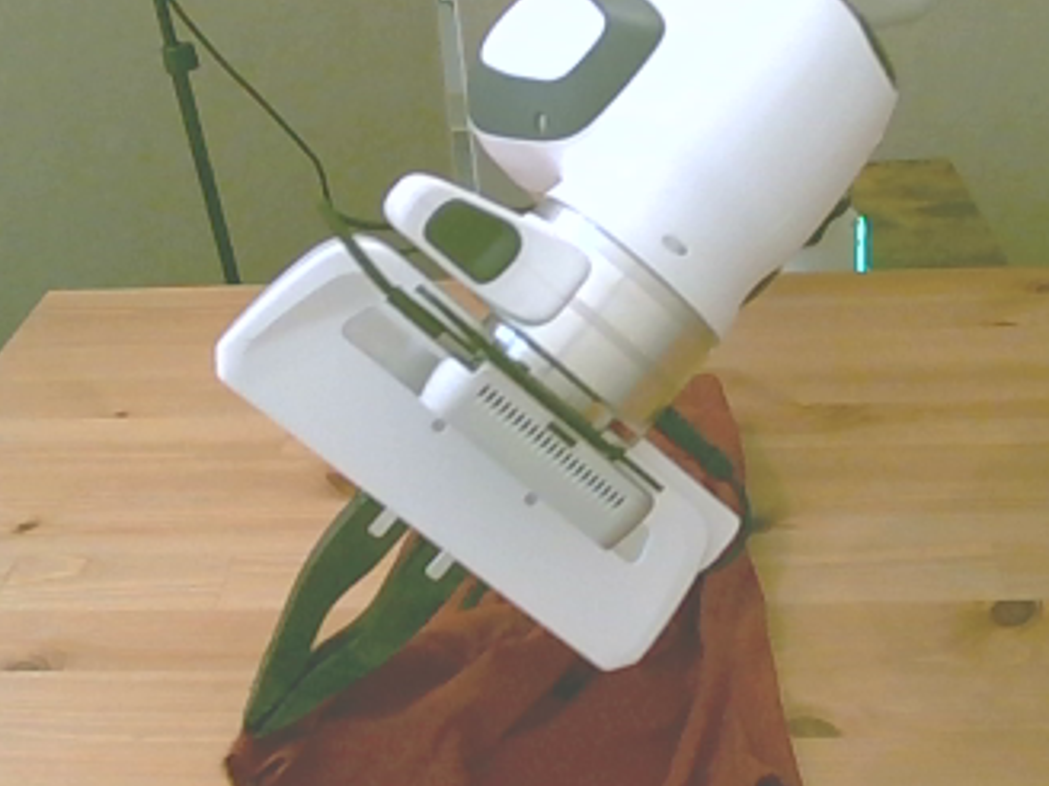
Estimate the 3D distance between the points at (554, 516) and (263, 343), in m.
0.126
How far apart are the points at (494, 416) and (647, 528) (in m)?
0.077
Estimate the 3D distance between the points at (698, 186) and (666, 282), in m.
0.037
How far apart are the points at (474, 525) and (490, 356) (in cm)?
6.5
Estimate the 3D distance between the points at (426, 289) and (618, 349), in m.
0.072
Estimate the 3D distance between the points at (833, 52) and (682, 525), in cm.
18.9
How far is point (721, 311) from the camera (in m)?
0.474
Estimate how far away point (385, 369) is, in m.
0.455
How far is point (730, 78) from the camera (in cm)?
45.6
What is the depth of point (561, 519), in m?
0.481
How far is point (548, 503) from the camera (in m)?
0.479
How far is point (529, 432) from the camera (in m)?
0.476
